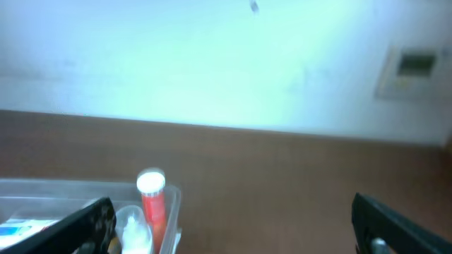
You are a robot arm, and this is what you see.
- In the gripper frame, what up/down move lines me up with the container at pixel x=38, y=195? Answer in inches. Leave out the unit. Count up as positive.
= -6.6
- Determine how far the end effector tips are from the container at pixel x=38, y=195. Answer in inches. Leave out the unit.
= 15.1
